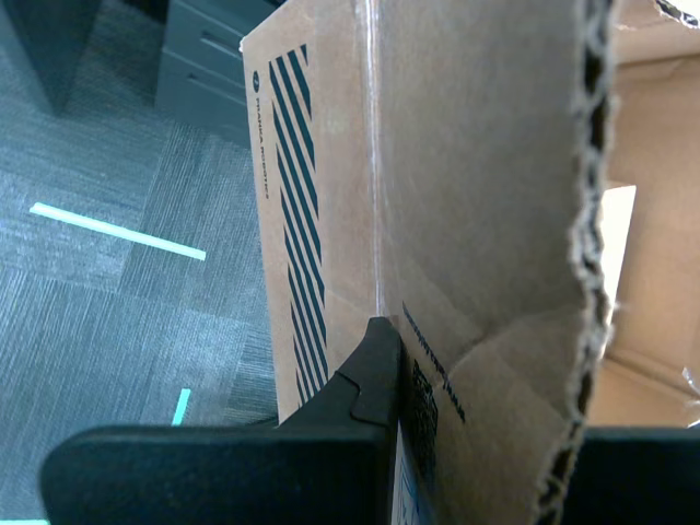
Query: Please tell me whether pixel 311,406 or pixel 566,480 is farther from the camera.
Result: pixel 311,406
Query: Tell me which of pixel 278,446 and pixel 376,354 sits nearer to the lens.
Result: pixel 278,446
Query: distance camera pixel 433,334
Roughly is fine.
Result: 75 millimetres
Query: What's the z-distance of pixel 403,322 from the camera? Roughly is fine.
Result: 92 millimetres
